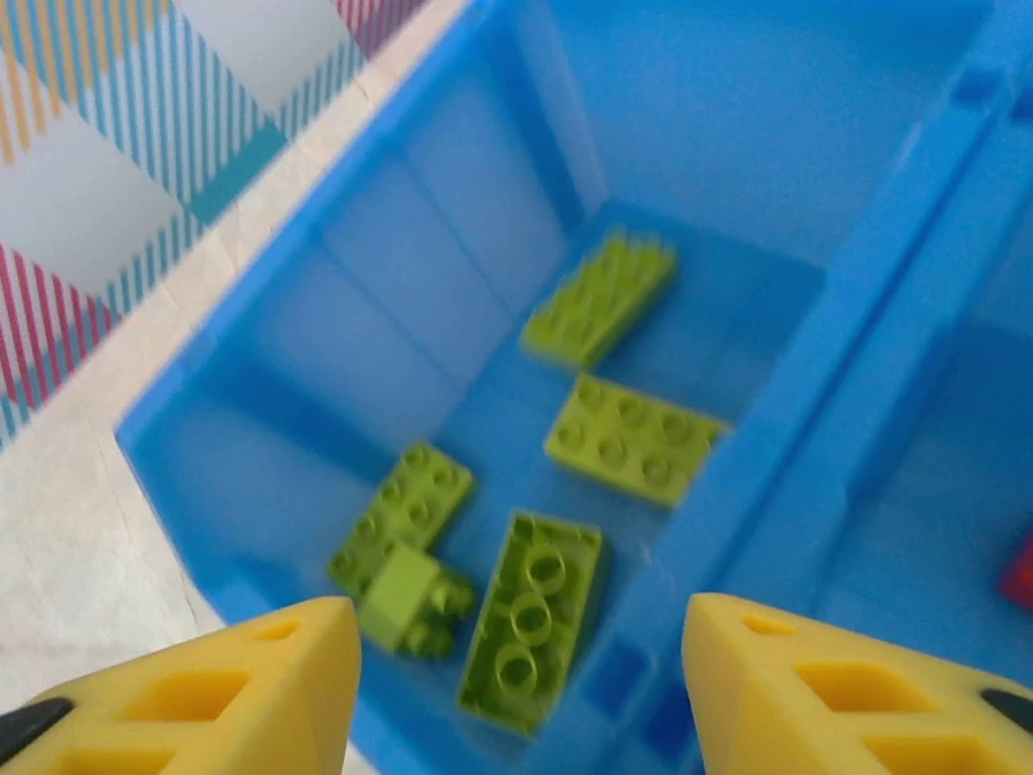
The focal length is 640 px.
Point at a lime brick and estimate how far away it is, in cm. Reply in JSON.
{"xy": [410, 612], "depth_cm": 20.3}
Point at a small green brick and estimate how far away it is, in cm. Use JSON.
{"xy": [593, 307], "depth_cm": 24.5}
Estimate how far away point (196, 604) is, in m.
0.276
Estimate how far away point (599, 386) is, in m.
0.225
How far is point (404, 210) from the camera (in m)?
0.205
